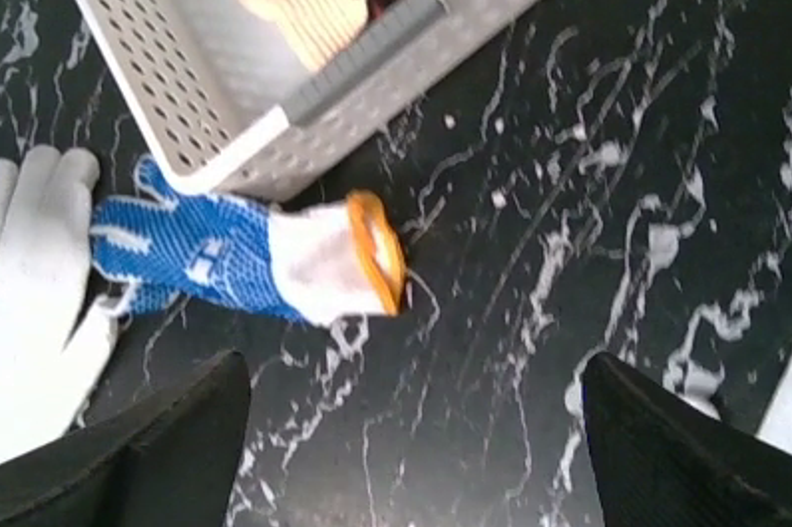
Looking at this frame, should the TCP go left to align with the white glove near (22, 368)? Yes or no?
yes

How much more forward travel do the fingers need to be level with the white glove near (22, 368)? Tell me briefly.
About 18.3 centimeters.

